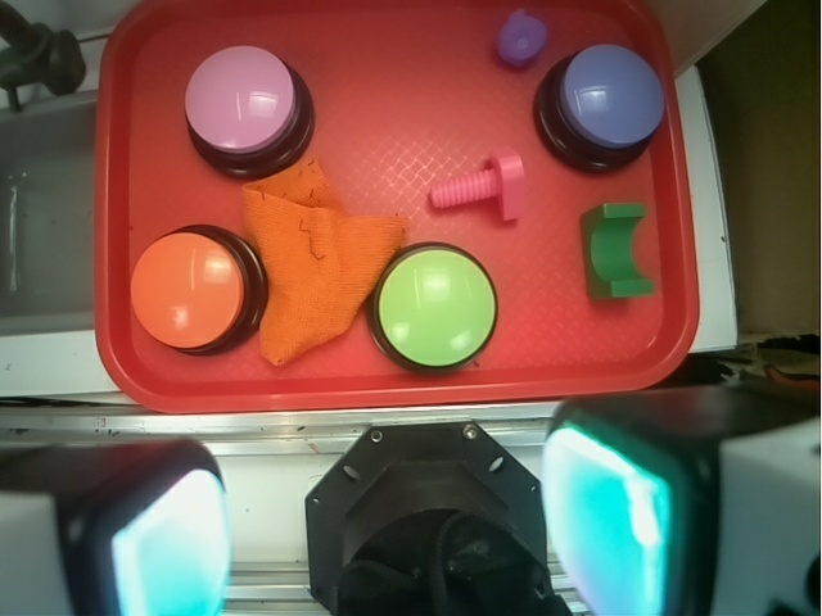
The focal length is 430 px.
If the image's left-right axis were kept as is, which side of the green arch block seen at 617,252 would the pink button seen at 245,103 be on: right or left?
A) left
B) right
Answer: A)
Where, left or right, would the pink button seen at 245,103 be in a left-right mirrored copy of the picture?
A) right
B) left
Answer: A)
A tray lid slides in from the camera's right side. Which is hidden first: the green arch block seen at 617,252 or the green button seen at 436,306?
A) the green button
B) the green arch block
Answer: B)
